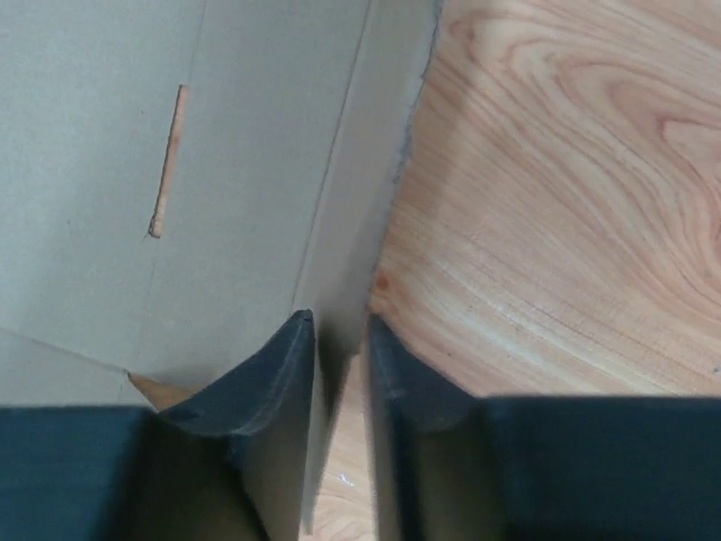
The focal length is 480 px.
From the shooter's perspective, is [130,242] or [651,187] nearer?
[651,187]

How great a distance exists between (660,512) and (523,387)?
0.163 meters

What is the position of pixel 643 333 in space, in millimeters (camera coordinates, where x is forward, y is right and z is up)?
(177, 101, -22)

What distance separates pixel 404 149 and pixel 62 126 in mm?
136

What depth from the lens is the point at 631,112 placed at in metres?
0.165

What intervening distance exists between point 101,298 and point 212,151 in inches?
3.09

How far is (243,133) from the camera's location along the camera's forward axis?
0.587 ft

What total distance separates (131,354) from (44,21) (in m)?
0.136

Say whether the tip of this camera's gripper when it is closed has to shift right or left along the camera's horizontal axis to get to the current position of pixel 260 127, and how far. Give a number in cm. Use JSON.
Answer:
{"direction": "left", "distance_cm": 2.5}

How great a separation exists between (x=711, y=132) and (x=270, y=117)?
5.91 inches

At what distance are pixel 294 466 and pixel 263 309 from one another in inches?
3.39

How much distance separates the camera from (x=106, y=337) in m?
0.200

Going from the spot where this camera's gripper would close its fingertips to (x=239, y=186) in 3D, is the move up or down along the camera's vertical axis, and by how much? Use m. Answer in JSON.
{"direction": "up", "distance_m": 0.049}

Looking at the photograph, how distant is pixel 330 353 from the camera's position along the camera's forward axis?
18.3 cm

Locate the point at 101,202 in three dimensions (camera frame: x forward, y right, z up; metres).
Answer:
(0.190, -0.105, 0.028)

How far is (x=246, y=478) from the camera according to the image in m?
0.060

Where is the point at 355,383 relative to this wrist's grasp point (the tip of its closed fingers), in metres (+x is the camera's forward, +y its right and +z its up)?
(0.044, 0.010, -0.028)

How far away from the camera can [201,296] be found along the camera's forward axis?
19.2cm

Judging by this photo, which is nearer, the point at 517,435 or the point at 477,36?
the point at 517,435

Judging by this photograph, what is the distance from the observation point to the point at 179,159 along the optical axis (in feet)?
0.602

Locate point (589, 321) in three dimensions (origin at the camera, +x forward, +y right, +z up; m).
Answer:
(0.178, 0.083, -0.019)

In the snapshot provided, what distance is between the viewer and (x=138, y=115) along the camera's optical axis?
18.2cm

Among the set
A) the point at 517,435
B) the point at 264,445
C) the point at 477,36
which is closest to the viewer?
the point at 517,435

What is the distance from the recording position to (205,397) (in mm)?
84

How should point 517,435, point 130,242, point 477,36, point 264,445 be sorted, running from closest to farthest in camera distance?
1. point 517,435
2. point 264,445
3. point 477,36
4. point 130,242

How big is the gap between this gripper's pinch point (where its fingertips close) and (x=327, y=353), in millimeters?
38

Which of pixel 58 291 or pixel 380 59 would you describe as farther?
pixel 58 291
